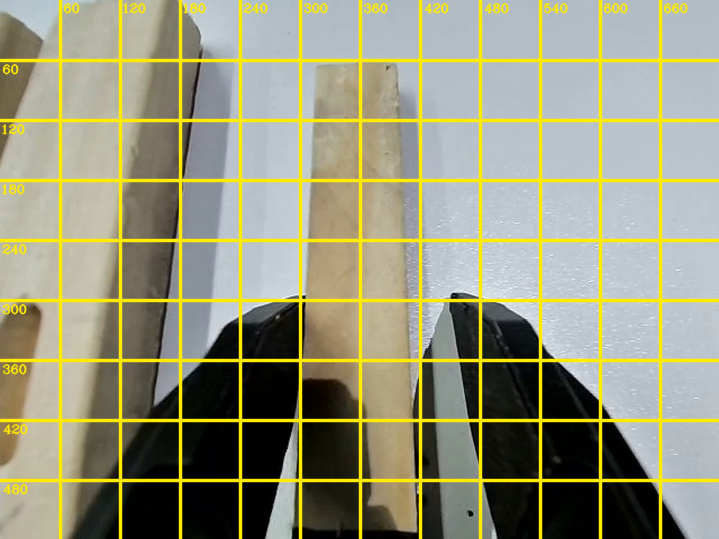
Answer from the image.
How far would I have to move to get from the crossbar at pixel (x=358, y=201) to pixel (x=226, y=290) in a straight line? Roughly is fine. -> 5 cm
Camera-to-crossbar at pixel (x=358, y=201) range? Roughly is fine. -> 10 cm
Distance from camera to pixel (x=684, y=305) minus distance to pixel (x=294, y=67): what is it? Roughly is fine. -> -4 cm
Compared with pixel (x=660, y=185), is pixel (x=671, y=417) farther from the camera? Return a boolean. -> false
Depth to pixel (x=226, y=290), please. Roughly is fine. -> 12 cm
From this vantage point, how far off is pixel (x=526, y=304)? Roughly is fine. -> 11 cm
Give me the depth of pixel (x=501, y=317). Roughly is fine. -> 7 cm
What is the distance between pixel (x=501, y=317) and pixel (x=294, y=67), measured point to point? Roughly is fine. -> 13 cm
